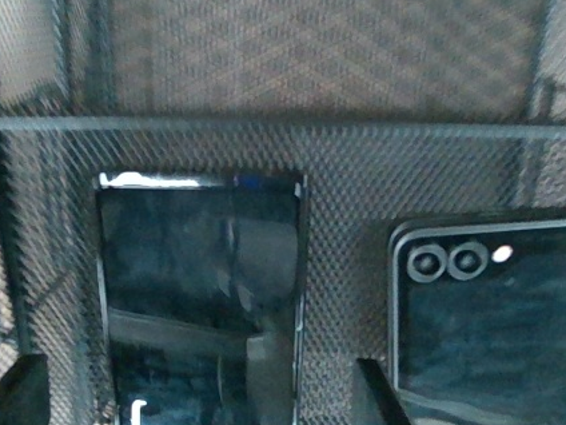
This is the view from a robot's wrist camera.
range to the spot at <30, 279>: 20.3 cm
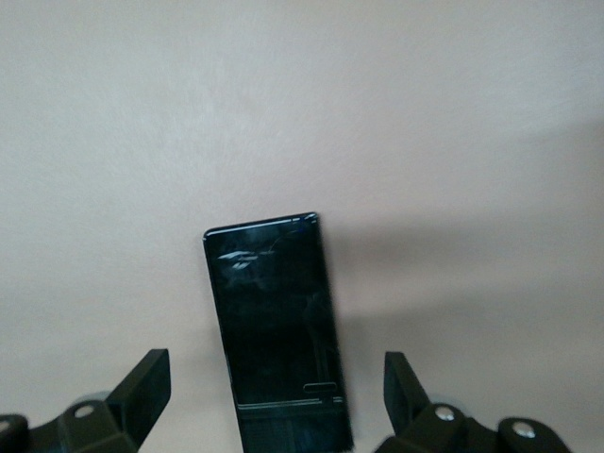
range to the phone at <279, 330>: 23.4 cm
